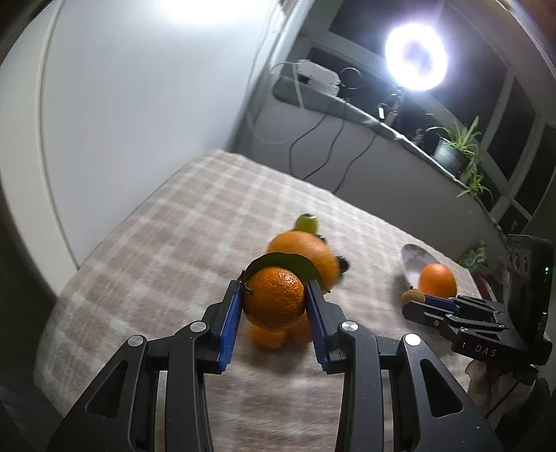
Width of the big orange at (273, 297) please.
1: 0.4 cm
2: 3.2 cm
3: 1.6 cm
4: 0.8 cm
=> 2
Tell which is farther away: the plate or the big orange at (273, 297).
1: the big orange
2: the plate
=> 2
